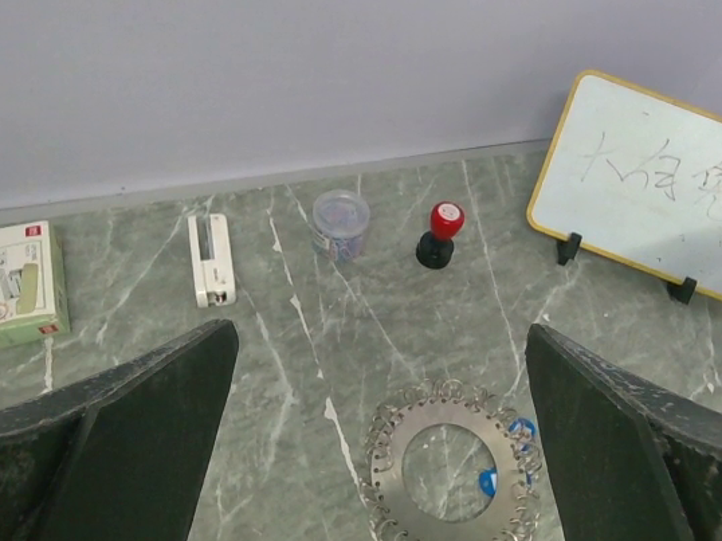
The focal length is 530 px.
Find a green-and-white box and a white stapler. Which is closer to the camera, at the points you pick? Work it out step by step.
Green-and-white box: pixel (24, 308), depth ≈ 43.9 cm
White stapler: pixel (210, 255), depth ≈ 52.2 cm
Compare the depths: 43.9 < 52.2
Answer: green-and-white box
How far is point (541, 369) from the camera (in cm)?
13.4
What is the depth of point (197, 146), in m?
0.58
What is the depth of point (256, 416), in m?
0.46
